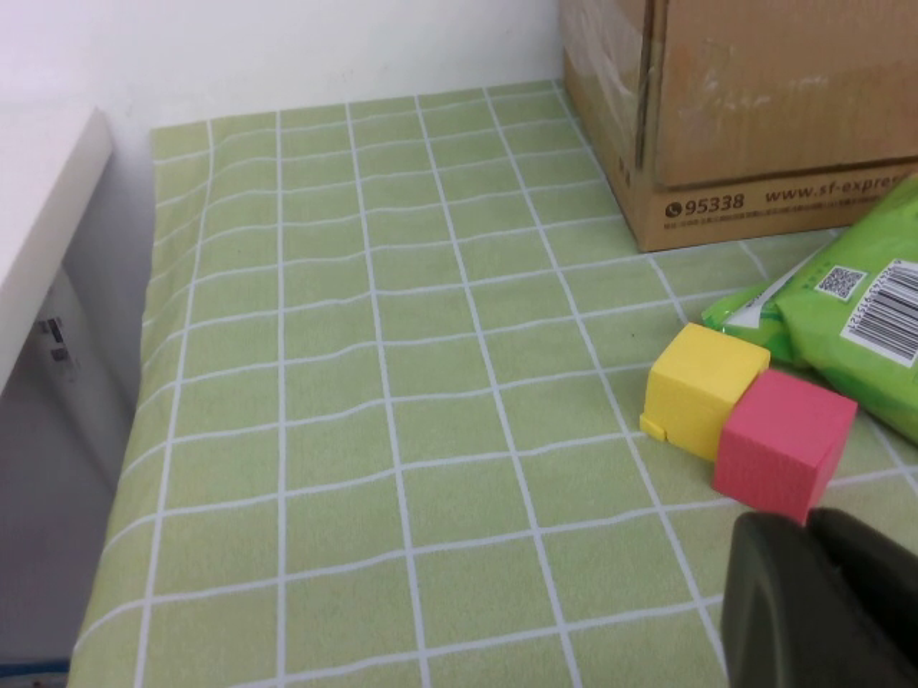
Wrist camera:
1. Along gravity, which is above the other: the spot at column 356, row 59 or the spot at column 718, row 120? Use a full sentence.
The one that's higher is the spot at column 718, row 120.
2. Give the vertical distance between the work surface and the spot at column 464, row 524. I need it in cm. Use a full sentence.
Relative to the work surface, the height of the spot at column 464, row 524 is 0.0 cm.
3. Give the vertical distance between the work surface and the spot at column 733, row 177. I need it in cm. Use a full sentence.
Relative to the work surface, the height of the spot at column 733, row 177 is 4.6 cm.
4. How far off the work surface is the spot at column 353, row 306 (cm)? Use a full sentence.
Measured up from the work surface, the spot at column 353, row 306 is at 0.0 cm.
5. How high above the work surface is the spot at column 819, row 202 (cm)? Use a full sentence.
Measured up from the work surface, the spot at column 819, row 202 is at 2.0 cm.
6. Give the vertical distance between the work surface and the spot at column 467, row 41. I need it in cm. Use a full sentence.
Measured up from the work surface, the spot at column 467, row 41 is at 3.5 cm.
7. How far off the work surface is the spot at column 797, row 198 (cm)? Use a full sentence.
Relative to the work surface, the height of the spot at column 797, row 198 is 2.4 cm.
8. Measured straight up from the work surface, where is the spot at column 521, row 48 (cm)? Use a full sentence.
The spot at column 521, row 48 is 2.5 cm above the work surface.
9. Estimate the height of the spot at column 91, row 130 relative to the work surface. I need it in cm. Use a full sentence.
Measured up from the work surface, the spot at column 91, row 130 is at 1.6 cm.
